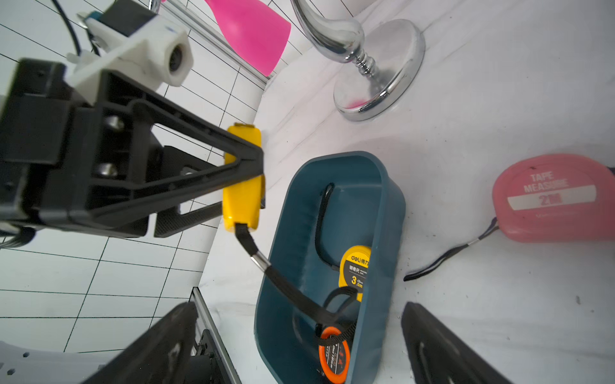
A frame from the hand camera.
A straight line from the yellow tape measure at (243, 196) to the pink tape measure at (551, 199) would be 210 millimeters long.
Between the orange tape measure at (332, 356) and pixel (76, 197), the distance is 239 millimeters.
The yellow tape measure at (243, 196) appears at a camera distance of 130 millimeters.
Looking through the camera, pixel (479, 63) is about 236 millimeters away.
